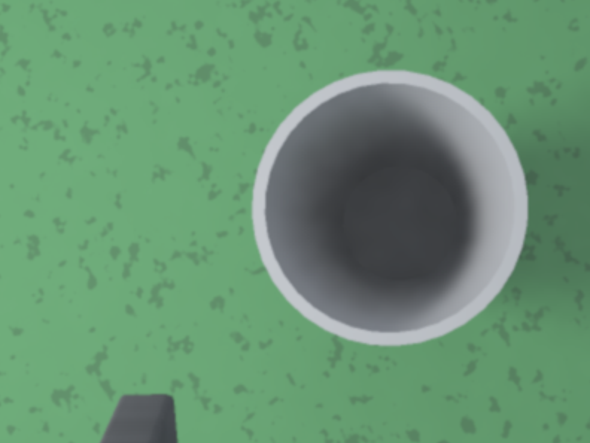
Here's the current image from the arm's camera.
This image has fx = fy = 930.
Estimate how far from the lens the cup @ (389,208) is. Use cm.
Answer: I'd say 32.4cm.
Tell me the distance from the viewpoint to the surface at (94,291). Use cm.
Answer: I'd estimate 34.2cm.
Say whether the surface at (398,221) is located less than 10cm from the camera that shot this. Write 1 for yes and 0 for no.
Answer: 0
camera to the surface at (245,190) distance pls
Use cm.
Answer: I'd estimate 33.6cm.
